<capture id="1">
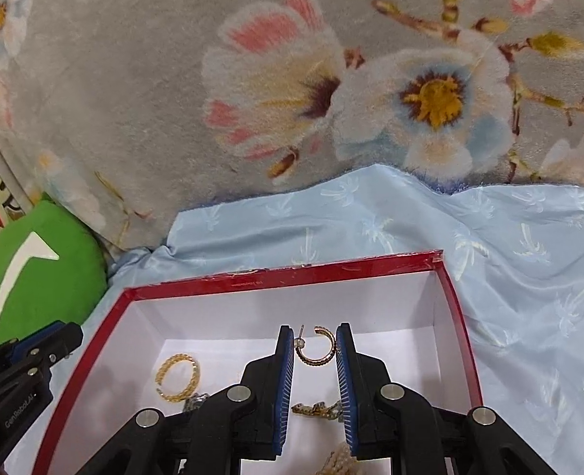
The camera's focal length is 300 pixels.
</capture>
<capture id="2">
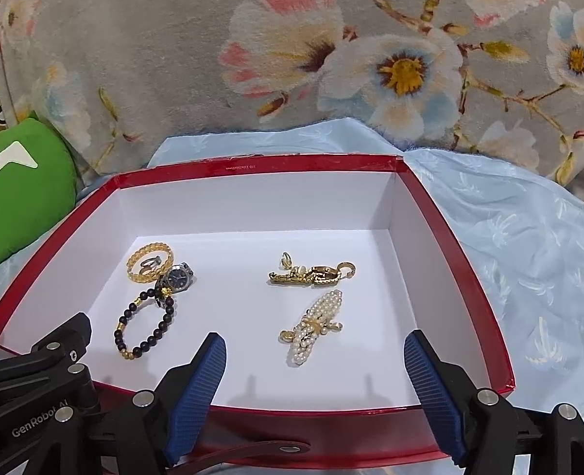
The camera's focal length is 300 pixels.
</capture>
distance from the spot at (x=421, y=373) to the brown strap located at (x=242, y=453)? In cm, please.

about 9.8 cm

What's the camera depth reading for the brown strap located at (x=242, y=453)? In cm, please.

about 12.0 cm

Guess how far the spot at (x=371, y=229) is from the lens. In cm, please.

about 33.6 cm

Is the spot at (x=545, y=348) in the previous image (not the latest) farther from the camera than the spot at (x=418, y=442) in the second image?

yep

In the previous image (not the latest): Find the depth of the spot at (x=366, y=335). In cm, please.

about 26.6 cm

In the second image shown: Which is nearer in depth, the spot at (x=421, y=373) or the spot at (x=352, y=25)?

the spot at (x=421, y=373)

